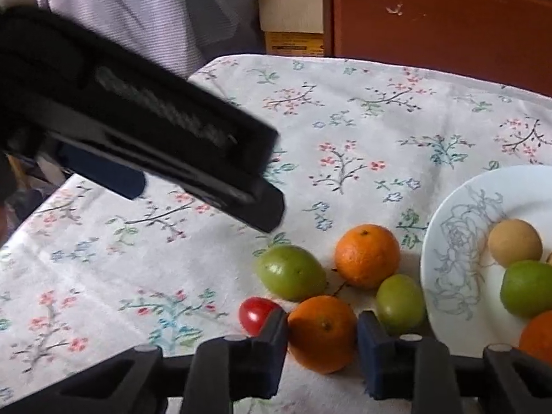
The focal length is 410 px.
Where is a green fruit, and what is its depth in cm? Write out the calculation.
Location: (290, 272)
Opposite edges: (270, 292), (313, 256)
Size in pixels = √((313 - 270)² + (292 - 256)²) = 56 px
Physical size ≈ 2.7 cm
Distance = focal length × physical size / size in pixels = 410 × 2.7 / 56 = 19.8 cm
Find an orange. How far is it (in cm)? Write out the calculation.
Location: (366, 252)
Opposite edges: (341, 276), (393, 235)
Size in pixels = √((393 - 341)² + (276 - 235)²) = 66 px
Physical size ≈ 3.3 cm
Distance = focal length × physical size / size in pixels = 410 × 3.3 / 66 = 20.5 cm
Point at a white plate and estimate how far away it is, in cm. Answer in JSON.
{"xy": [467, 324], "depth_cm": 17.7}
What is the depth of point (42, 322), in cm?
19.0
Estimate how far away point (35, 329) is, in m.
0.19
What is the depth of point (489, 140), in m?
0.30
